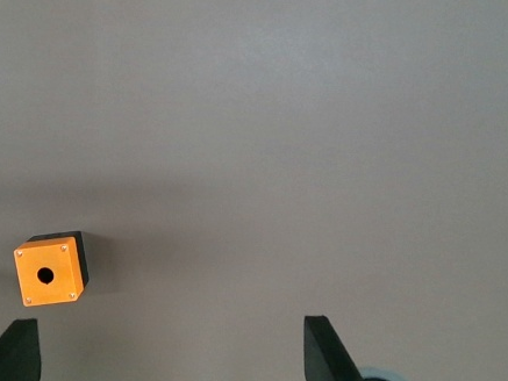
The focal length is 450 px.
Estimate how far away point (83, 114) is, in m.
0.617
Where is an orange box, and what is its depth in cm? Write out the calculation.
Position in the image: (50, 261)
Endpoints: (18, 274), (84, 264)
Size in pixels = sqrt((84 - 18)**2 + (274 - 264)**2) = 67 px
Real size ~ 8.5 cm
Distance from the camera = focal length * real size / size in pixels = 450 * 8.5 / 67 = 57.1 cm
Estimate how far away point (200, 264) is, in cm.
64.3
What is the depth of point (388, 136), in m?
0.614
